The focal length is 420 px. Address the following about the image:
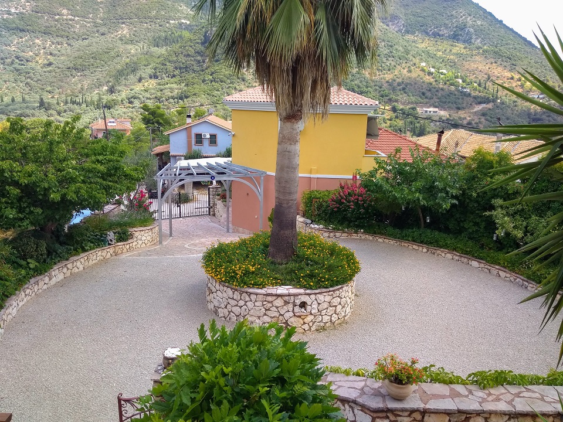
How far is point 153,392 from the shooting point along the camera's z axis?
418 centimetres

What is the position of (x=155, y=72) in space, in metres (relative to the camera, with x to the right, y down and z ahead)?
(-17.48, -19.10, 58.25)

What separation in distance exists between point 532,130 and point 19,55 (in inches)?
2794

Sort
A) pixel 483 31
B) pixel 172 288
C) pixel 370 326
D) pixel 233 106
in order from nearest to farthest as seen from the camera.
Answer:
pixel 370 326 → pixel 172 288 → pixel 233 106 → pixel 483 31

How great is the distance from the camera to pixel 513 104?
38.5 m

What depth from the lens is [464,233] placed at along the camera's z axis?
14.1m

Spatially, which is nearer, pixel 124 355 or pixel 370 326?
pixel 124 355

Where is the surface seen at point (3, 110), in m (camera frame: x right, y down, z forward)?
(-31.91, -11.56, 48.41)

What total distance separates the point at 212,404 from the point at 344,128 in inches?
587

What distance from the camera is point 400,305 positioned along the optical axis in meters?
10.6

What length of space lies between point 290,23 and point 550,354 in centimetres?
827

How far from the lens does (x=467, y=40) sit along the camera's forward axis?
52531mm

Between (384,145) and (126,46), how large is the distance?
55.5 meters

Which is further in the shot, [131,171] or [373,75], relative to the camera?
[131,171]

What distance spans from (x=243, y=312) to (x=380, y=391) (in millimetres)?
4324

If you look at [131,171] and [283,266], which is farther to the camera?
[131,171]

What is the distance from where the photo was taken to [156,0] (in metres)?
74.2

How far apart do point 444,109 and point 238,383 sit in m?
42.2

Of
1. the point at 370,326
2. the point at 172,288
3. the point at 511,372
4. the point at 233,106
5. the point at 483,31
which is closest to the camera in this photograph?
the point at 511,372

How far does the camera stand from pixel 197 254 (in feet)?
48.8

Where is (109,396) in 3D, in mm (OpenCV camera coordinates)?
(-2800, 3030, 6875)

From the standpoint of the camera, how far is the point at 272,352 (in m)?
4.17
